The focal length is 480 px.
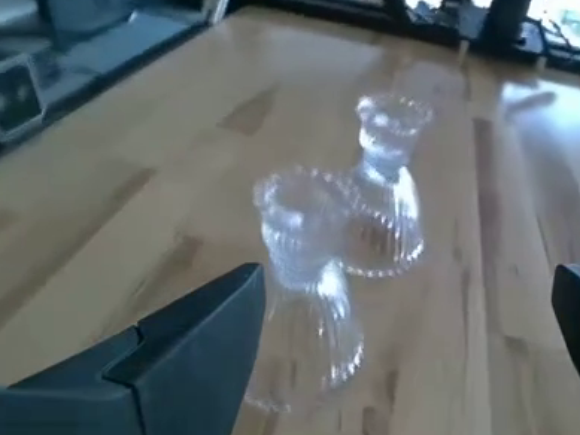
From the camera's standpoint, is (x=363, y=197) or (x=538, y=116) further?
(x=538, y=116)

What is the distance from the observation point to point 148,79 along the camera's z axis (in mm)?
452

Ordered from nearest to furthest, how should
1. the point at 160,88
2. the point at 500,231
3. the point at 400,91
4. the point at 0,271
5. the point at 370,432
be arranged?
the point at 370,432
the point at 0,271
the point at 500,231
the point at 160,88
the point at 400,91

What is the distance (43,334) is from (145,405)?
0.626ft

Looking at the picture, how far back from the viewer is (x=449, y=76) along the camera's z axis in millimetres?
534

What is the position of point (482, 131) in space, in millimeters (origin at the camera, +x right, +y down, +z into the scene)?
(180, -80, 427)

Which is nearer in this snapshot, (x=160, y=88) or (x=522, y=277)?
(x=522, y=277)

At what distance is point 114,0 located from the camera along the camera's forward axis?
2.890 m

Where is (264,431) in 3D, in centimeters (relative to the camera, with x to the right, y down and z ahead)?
(-0.9, 8.5, 19.8)

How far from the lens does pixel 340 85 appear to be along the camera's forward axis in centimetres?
48.2

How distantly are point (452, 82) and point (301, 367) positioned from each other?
1.352ft

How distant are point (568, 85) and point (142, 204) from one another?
0.525 meters

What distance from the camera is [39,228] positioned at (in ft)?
0.939

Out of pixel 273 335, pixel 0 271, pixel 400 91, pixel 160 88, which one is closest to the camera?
pixel 273 335

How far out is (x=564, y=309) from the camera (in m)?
0.093

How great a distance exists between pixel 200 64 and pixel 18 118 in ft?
0.627

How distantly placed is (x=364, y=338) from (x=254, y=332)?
0.145 metres

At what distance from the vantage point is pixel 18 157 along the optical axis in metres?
0.339

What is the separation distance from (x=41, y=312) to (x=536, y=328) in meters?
0.243

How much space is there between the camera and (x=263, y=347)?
0.229m

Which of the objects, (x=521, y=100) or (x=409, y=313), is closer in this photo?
(x=409, y=313)

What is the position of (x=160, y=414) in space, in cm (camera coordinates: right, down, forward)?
(-1.6, 2.6, 6.8)

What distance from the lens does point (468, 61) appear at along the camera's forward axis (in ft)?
1.920
